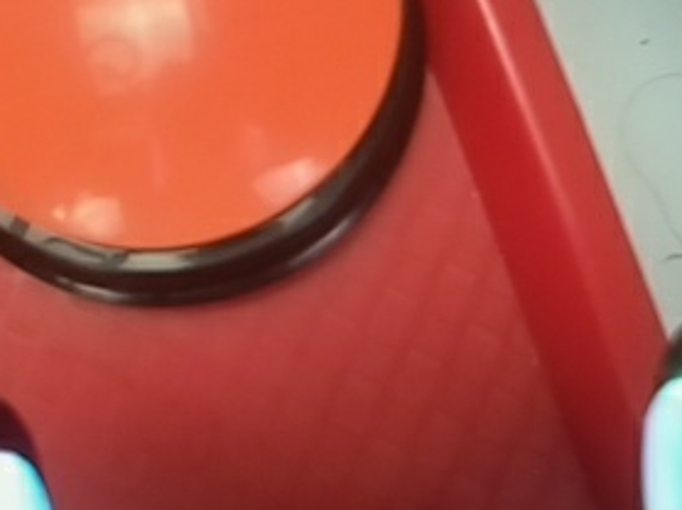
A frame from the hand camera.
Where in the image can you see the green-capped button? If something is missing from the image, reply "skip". skip
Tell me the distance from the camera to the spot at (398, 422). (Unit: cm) 14.8
